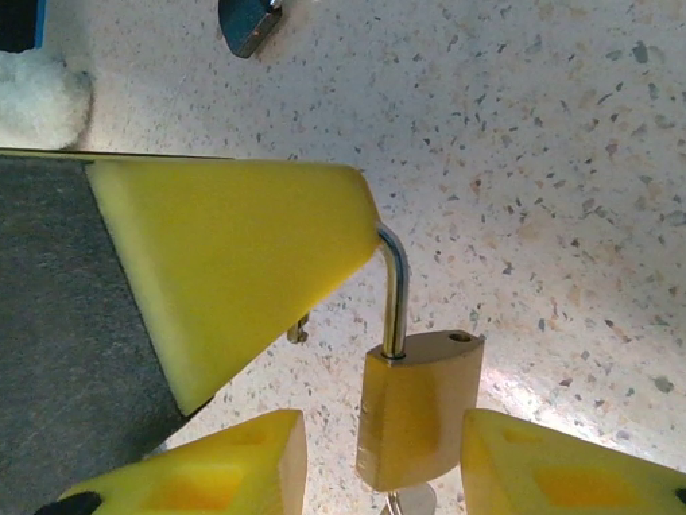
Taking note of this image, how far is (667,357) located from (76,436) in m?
0.114

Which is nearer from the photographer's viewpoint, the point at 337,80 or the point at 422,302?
the point at 422,302

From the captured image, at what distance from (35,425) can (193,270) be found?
0.029 metres

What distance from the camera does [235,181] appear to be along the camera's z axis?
7.3 centimetres

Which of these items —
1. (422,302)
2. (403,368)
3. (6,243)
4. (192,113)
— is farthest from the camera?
(192,113)

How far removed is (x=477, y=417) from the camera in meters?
0.085

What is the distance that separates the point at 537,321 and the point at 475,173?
0.045m

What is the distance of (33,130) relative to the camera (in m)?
0.377

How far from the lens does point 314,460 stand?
20.9 centimetres

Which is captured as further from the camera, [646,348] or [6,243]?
[646,348]

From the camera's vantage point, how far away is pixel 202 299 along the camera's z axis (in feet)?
0.230

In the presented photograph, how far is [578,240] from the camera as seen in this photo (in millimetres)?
126

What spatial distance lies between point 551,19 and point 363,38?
7.0 cm

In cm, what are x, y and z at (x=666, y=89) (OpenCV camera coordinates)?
(7.1, -3.7, 10.9)

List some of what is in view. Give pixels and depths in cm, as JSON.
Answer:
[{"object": "brass padlock", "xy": [414, 410], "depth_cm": 9.3}]

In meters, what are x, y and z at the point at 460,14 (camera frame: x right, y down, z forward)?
(0.034, -0.071, 0.149)

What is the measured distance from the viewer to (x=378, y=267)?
7.03 inches

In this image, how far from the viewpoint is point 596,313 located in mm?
124
